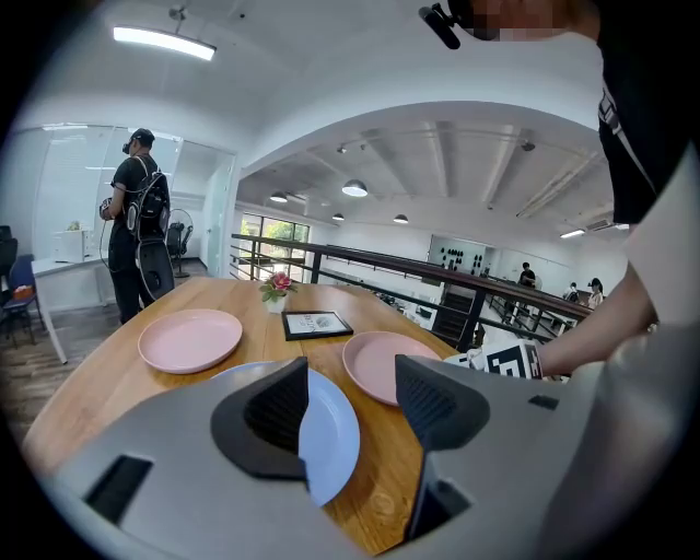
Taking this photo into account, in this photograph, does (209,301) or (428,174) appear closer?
(209,301)

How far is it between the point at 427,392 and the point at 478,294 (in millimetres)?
973

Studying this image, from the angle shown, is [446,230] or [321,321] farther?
[446,230]

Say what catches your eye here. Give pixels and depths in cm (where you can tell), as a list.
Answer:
- person (136, 218)
- blue plate (327, 432): 18.8 cm

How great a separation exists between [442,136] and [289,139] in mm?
2902

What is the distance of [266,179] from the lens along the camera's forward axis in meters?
4.28

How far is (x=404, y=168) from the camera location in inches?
149.15

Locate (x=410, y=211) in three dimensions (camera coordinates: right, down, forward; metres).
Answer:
(2.128, -2.428, 5.422)

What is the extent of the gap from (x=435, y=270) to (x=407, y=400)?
3.091 feet

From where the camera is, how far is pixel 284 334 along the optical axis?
0.43 m

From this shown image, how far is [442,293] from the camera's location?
4562 mm

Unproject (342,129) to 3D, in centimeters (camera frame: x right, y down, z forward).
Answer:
(-7.2, -139.8, 121.8)

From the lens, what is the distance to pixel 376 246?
20.258 feet

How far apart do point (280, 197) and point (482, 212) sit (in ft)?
20.69

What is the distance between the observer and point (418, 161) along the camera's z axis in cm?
332.3

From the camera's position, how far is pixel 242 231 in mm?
4622

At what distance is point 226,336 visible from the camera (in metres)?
0.34

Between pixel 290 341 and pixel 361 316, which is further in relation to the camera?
pixel 361 316
